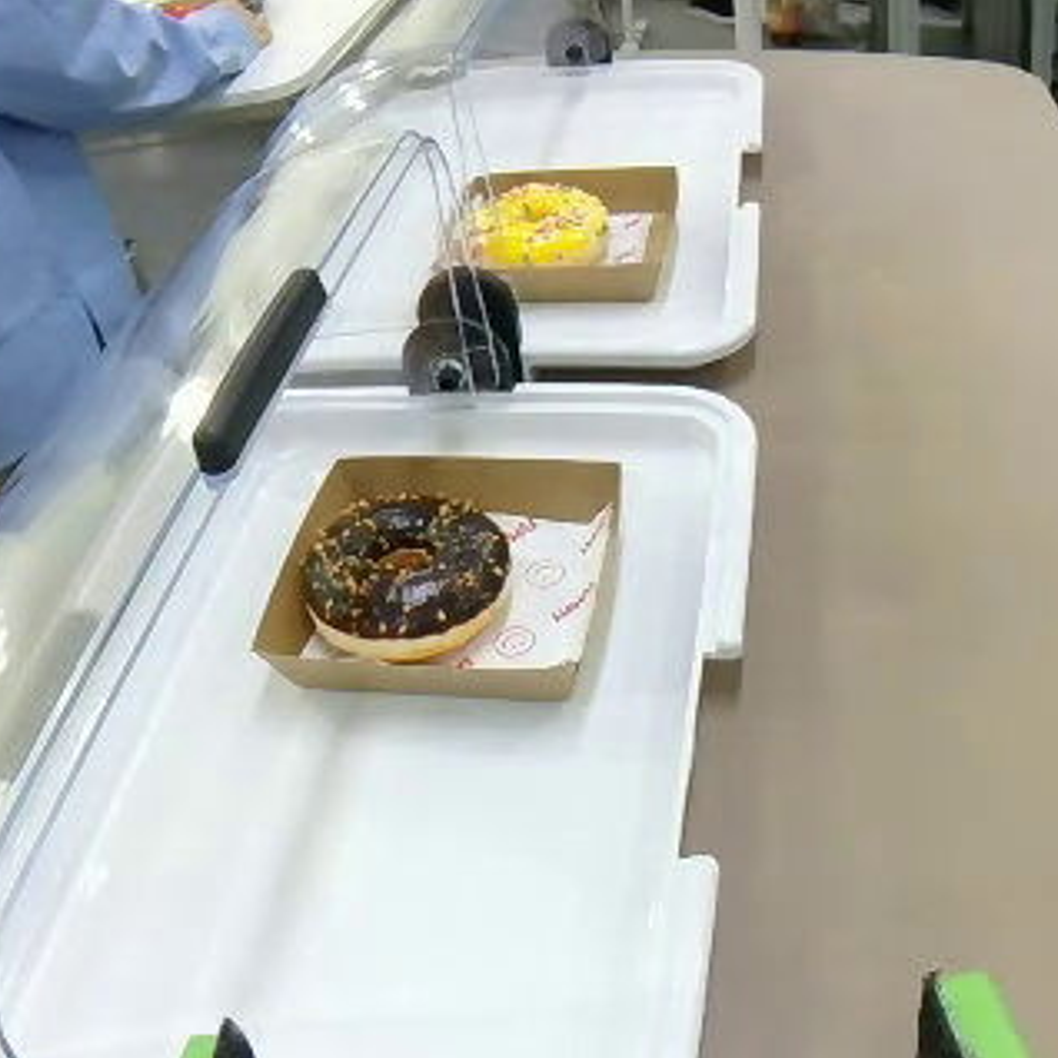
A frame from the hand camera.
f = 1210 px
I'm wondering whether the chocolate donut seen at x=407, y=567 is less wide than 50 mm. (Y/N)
N
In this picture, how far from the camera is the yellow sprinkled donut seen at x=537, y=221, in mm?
728 mm
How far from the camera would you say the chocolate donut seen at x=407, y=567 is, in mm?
528 mm
